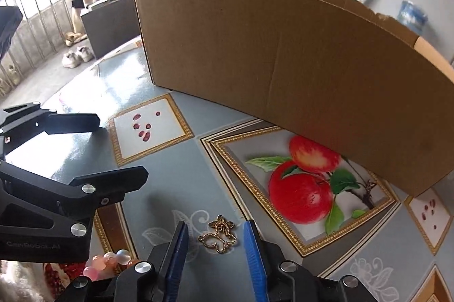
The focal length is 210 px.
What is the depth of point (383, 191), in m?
0.137
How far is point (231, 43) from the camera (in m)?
0.119
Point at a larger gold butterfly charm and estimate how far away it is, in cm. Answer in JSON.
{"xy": [221, 227], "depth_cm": 12.6}
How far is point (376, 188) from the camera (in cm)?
13.8
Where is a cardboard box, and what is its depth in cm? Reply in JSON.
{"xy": [295, 55], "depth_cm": 10.6}
